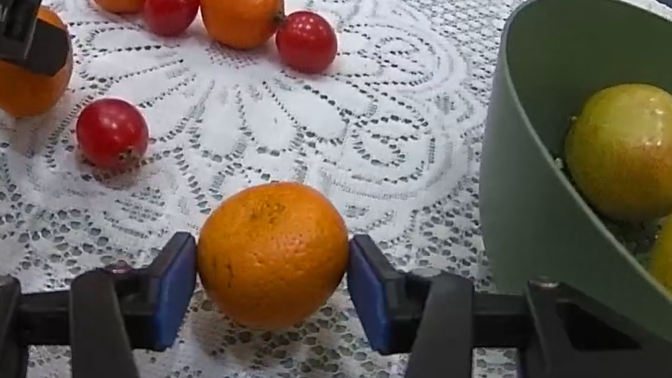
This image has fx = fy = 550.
Suppose the arm on whichever side of the frame is closer handles the tilted green bowl at (523,151). Is that the left-side arm? -> No
If you ran np.flipud on the photo, which side would the tilted green bowl at (523,151) appear on, left or right? -> Right
